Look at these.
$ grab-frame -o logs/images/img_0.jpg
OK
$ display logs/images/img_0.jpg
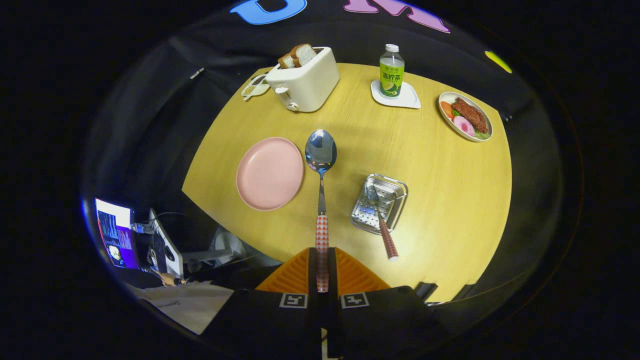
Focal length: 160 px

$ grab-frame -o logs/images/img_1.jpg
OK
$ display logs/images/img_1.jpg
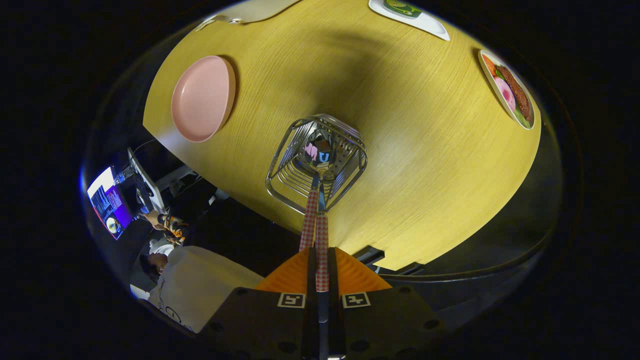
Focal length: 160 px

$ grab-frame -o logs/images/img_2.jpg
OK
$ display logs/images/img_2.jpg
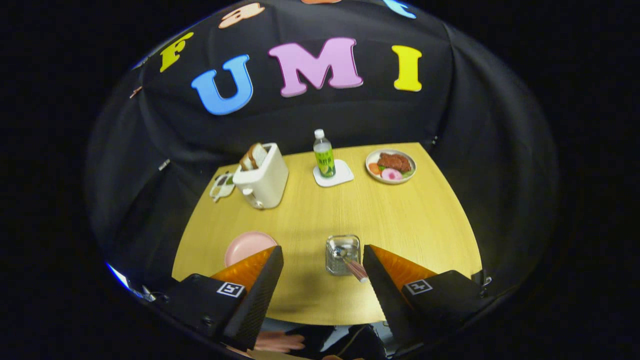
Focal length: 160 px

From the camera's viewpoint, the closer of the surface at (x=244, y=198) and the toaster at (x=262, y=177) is the toaster at (x=262, y=177).
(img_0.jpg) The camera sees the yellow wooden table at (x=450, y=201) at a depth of 28.4 centimeters.
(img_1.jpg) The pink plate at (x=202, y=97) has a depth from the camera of 20.7 centimeters.
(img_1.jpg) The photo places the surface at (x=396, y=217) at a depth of 27.6 centimeters.
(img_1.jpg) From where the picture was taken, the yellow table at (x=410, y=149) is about 20.8 centimeters away.
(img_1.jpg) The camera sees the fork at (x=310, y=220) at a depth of 15.3 centimeters.
